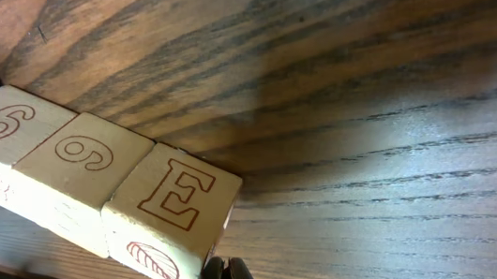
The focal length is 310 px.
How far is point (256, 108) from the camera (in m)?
0.079
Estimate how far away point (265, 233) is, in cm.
11.4
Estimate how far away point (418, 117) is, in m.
0.065
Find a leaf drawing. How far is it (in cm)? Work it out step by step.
Pixel: (153, 258)
Opposite edges: (128, 243), (178, 275)
Span in pixels = √((178 - 128)² + (275 - 243)²) = 59 px
Physical span ≈ 1.7 cm
Distance = focal length · physical span / span in pixels = 310 · 1.7 / 59 = 8.9 cm
